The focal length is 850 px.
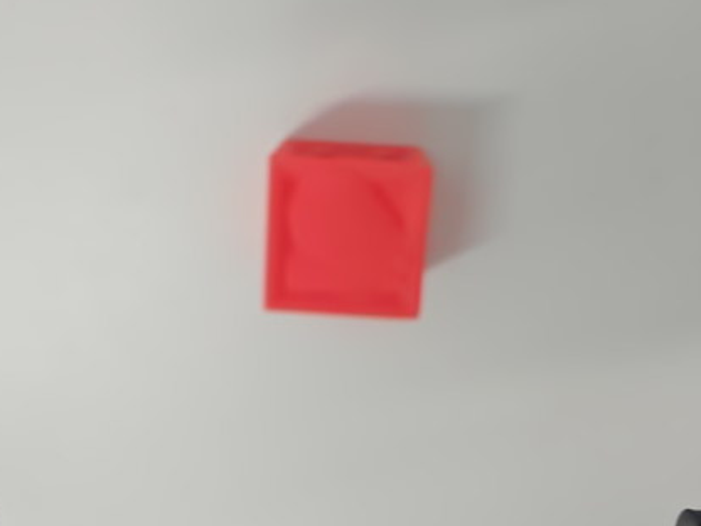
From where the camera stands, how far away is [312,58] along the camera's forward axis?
1.063 ft

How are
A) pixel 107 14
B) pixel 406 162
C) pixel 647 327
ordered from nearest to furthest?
1. pixel 406 162
2. pixel 107 14
3. pixel 647 327

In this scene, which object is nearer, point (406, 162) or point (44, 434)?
point (406, 162)

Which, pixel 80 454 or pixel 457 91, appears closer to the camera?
pixel 457 91

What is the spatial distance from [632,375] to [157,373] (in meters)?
0.20

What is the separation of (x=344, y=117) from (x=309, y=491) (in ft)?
0.53

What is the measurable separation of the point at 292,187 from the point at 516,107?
0.325 ft

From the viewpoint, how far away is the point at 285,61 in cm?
32.4

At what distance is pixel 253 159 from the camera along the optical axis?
333 mm

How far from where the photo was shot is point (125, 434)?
1.183 feet

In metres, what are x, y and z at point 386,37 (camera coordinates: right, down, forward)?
(0.013, -0.083, 0.322)

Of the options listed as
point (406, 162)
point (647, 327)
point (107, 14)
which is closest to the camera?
point (406, 162)

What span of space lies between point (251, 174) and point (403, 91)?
6.6 centimetres

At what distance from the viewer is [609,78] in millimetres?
325

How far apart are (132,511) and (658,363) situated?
233mm

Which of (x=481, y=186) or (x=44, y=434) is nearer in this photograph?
(x=481, y=186)

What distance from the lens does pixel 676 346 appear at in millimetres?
350

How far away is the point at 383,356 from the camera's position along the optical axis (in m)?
0.35

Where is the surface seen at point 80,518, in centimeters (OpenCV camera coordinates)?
(-11.8, 11.2, 37.0)

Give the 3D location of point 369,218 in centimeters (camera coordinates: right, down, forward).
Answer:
(0.7, -1.5, 28.7)

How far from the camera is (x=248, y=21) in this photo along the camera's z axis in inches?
12.63

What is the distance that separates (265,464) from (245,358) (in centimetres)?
4.9

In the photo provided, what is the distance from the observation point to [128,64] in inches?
12.78
